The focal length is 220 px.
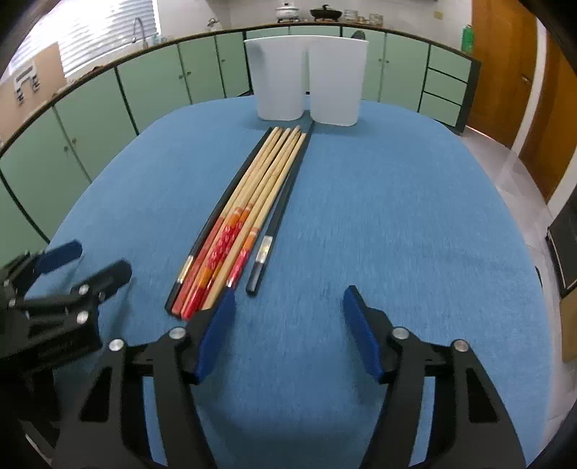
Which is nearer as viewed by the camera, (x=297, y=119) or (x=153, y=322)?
(x=153, y=322)

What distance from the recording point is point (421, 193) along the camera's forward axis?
0.578 feet

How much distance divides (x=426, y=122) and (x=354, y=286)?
13.82 inches

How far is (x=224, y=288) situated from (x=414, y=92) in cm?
203.4

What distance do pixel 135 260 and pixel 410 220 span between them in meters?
0.22

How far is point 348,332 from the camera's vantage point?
0.11m

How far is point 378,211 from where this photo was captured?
16.4 cm

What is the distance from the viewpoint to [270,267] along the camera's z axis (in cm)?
13.9

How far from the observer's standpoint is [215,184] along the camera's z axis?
19.5 cm

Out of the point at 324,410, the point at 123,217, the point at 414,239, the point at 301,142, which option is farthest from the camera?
the point at 301,142

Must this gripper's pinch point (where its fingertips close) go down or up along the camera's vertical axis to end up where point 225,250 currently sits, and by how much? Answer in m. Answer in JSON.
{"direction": "up", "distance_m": 0.027}

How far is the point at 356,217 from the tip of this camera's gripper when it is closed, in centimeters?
7.8

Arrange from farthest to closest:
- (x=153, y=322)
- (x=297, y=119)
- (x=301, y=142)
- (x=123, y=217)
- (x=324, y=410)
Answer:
1. (x=297, y=119)
2. (x=301, y=142)
3. (x=123, y=217)
4. (x=153, y=322)
5. (x=324, y=410)

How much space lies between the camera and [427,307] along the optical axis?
11.3cm

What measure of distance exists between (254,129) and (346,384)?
284 mm

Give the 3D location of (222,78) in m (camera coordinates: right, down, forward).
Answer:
(-0.582, -1.364, 1.502)

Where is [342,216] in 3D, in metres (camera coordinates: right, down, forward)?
(0.040, -0.015, 0.162)

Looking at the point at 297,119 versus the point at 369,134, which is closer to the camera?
the point at 369,134

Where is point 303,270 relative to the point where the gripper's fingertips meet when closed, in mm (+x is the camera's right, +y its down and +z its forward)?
(8, -15, 7)

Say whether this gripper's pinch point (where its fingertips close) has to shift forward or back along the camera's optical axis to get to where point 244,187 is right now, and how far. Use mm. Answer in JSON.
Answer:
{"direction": "forward", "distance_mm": 53}

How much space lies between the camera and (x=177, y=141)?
0.879ft

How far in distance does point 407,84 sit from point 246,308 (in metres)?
2.02

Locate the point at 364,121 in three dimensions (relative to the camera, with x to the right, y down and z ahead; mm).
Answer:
(107, -163, 273)

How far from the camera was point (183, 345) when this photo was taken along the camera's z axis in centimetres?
6.6

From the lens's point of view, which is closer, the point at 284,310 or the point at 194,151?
the point at 284,310

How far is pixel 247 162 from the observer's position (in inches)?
8.27

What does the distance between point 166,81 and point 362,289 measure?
1.65 meters
